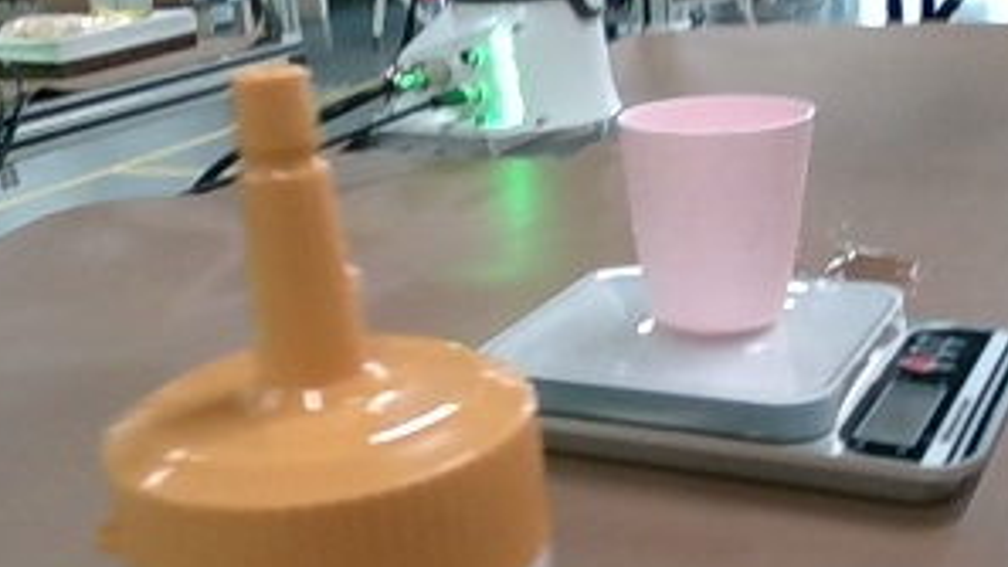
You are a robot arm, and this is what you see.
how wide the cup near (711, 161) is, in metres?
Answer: Around 0.063 m across.
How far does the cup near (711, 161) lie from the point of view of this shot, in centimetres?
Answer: About 47.8 cm.
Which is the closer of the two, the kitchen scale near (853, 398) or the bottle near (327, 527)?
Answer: It's the bottle.
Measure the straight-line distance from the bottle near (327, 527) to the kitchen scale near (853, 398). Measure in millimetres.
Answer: My estimate is 386 mm.
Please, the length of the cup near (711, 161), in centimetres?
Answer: Looks like 10.0 cm.
